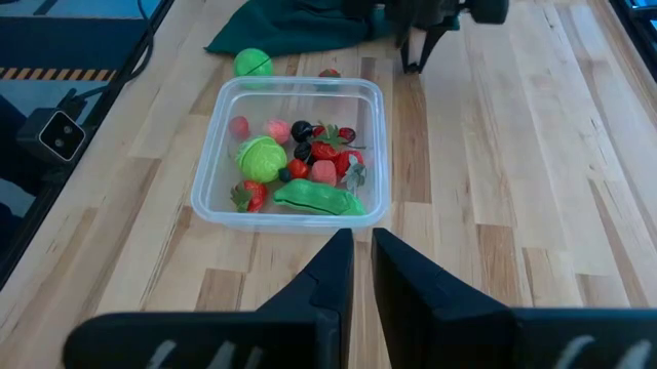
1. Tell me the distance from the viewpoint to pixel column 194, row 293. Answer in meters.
approximately 0.307m
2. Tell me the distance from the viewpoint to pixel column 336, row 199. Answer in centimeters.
approximately 32.6cm
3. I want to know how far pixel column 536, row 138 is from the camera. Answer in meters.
approximately 0.401m
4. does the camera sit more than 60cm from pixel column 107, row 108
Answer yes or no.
no
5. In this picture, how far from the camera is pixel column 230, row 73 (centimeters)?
approximately 45.5cm
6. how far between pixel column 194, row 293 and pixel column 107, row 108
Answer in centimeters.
approximately 28.0cm
